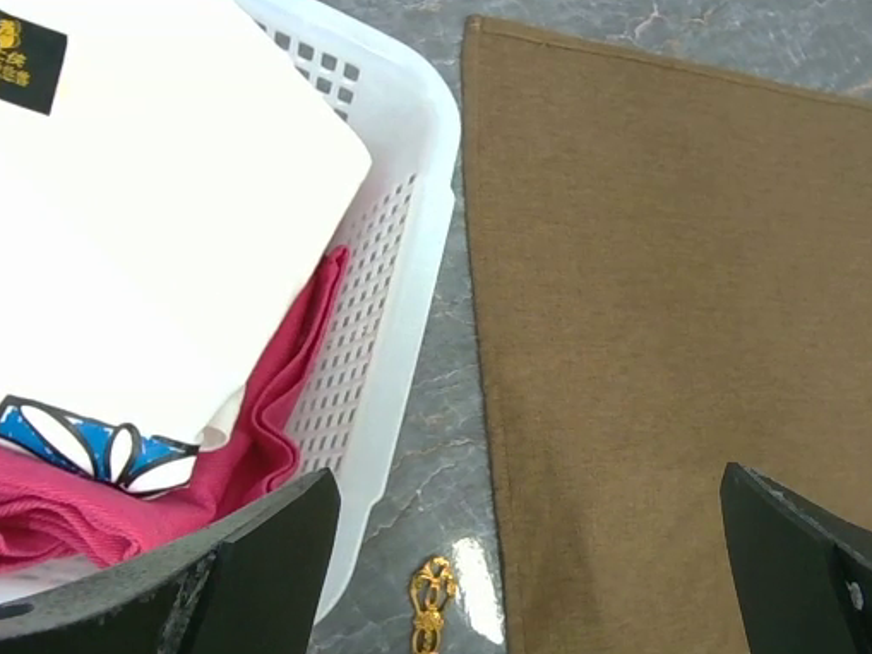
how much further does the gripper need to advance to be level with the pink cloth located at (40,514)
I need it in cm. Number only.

4.1

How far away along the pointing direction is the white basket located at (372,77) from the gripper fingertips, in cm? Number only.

23.1

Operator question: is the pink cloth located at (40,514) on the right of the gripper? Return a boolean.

false

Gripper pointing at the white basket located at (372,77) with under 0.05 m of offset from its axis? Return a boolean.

false

